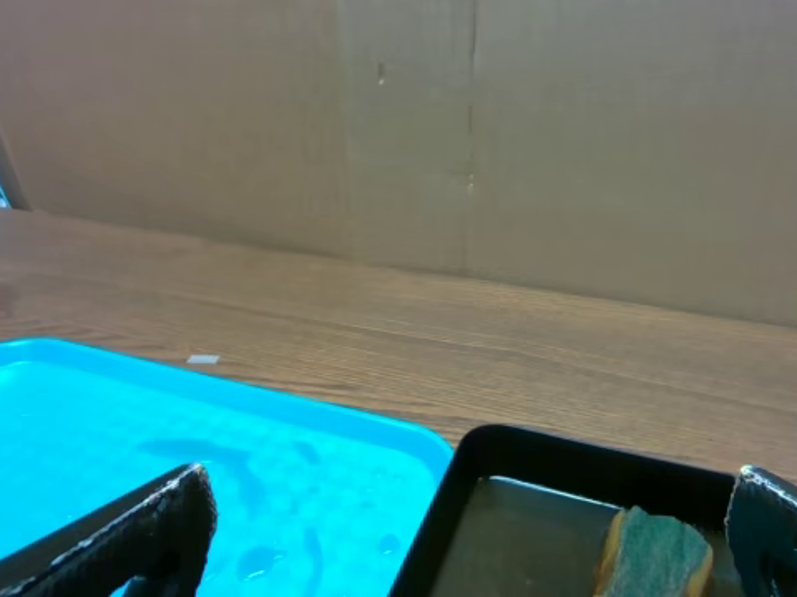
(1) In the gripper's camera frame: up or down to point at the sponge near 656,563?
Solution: Down
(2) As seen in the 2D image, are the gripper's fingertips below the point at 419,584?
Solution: No
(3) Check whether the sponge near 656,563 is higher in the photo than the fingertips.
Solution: No
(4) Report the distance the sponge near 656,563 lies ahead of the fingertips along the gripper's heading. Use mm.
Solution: 115 mm
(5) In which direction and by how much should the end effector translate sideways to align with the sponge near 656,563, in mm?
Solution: Right by 93 mm
